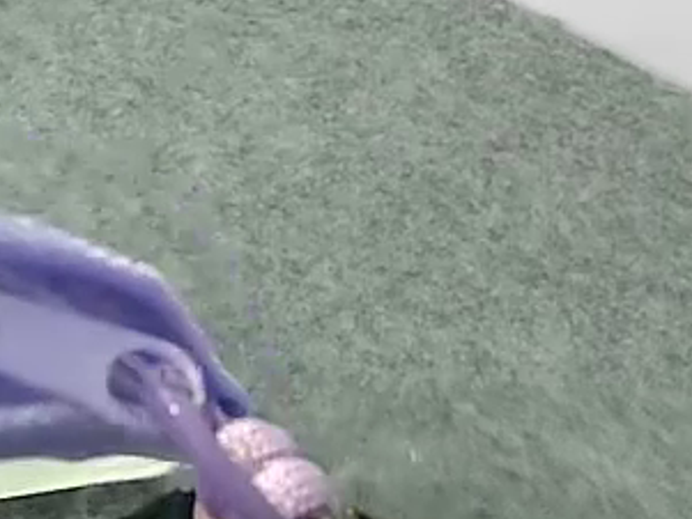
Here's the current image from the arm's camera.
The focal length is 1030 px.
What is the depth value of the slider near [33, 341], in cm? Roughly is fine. 11 centimeters or so.
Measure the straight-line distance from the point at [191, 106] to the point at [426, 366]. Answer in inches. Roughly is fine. About 5 inches apart.
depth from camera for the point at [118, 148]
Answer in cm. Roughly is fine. Maybe 35 centimeters.
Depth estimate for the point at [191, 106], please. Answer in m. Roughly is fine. It's 0.37 meters away.
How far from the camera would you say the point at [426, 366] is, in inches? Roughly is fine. The camera is 12 inches from the point at [426, 366].
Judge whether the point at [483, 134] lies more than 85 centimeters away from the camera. No.
